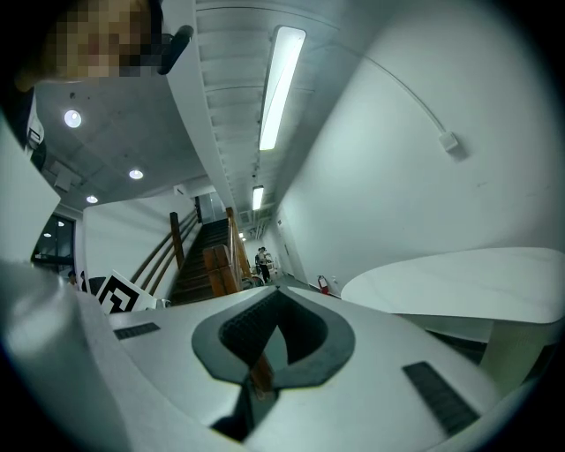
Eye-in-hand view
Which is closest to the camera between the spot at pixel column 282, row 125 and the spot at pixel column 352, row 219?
the spot at pixel column 352, row 219

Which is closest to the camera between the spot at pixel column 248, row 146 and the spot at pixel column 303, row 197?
the spot at pixel column 248, row 146

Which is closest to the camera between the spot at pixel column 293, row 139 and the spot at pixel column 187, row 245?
the spot at pixel column 293, row 139

